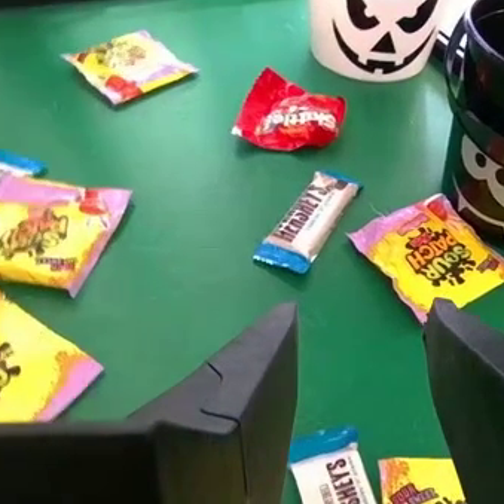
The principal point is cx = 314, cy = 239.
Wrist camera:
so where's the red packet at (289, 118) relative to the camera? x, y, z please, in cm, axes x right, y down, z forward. (-2.5, -9.0, 35.8)
